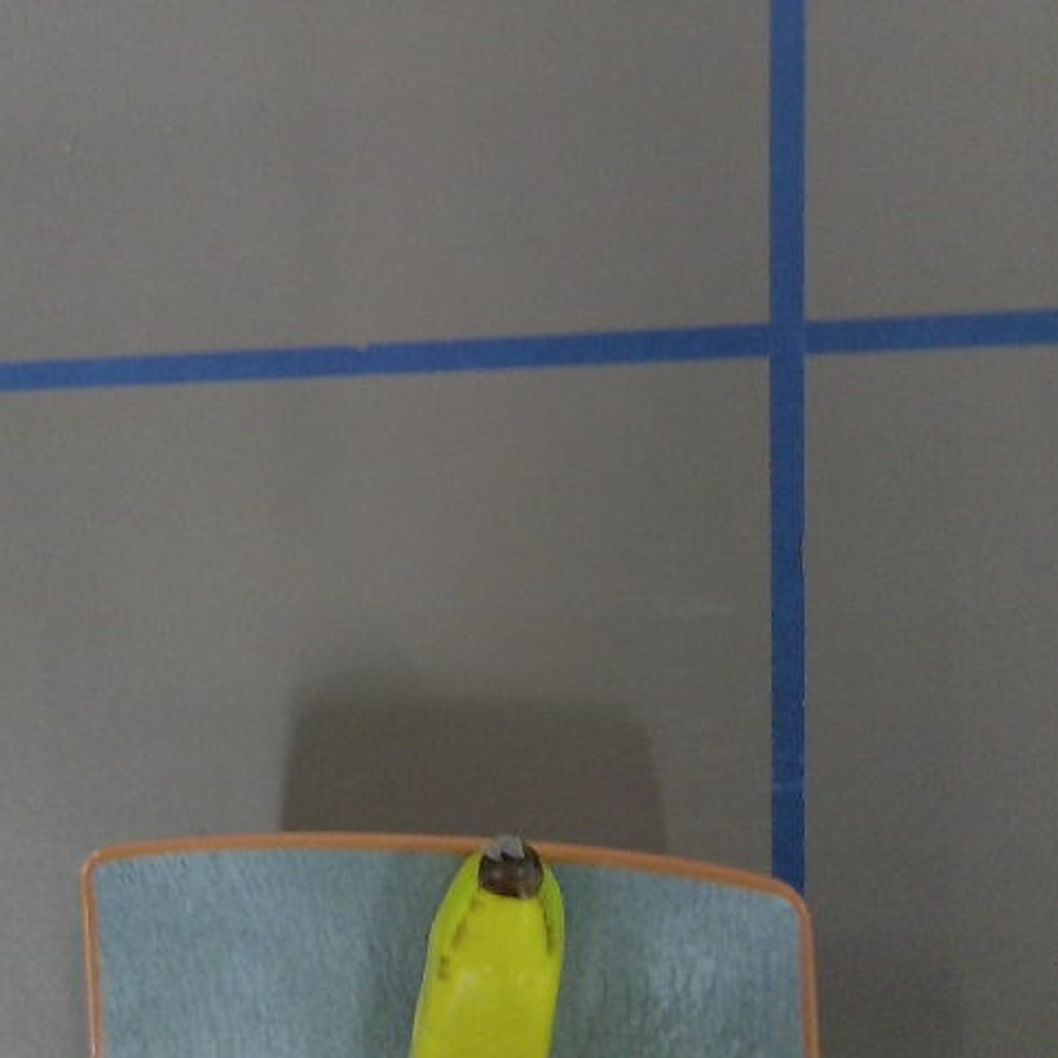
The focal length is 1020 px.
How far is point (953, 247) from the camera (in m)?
0.304
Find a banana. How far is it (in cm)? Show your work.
Location: (490, 986)
Edge pixels: (429, 942), (560, 960)
Size in the image = √((560 - 429)² + (960 - 942)²) = 132 px
Physical size ≈ 3.5 cm
Depth = focal length × physical size / size in the image = 1020 × 3.5 / 132 = 27.0 cm
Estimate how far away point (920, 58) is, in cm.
30.1
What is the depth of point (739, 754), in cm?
33.1
